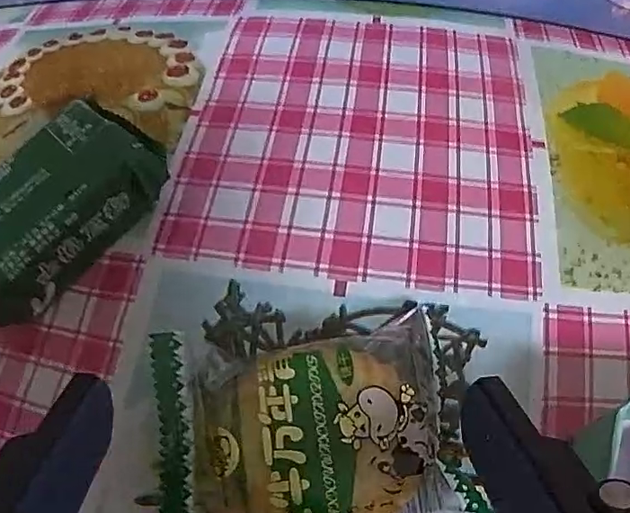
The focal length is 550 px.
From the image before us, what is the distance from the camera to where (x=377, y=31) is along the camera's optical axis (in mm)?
220

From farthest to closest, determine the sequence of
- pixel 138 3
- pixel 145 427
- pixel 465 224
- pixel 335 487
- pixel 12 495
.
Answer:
pixel 138 3 → pixel 465 224 → pixel 145 427 → pixel 335 487 → pixel 12 495

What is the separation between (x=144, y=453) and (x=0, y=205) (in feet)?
0.29

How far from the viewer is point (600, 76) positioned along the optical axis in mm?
203

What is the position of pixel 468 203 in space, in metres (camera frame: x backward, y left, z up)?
(-0.176, -0.050, 0.017)

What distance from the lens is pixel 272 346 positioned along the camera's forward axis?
0.512 feet

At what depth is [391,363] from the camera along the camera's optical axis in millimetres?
136

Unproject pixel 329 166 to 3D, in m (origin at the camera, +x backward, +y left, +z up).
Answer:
(-0.186, -0.005, 0.030)

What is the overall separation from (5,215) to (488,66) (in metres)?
0.19

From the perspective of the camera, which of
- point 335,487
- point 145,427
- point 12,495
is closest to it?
point 12,495

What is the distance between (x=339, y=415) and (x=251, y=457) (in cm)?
2.3

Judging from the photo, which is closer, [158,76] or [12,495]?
[12,495]

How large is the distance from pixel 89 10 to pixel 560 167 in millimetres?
235

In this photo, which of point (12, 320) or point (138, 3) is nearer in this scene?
point (12, 320)

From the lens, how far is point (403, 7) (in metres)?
0.23

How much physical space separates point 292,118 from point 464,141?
0.206 ft

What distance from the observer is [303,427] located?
12.4cm

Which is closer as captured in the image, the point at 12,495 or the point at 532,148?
the point at 12,495

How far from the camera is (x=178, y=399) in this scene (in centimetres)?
13.9

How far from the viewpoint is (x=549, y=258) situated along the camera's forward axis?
164 mm

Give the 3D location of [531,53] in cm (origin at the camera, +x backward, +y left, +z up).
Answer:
(-21.1, -9.3, 8.5)

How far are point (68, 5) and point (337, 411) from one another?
0.25 m

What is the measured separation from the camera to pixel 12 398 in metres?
0.15
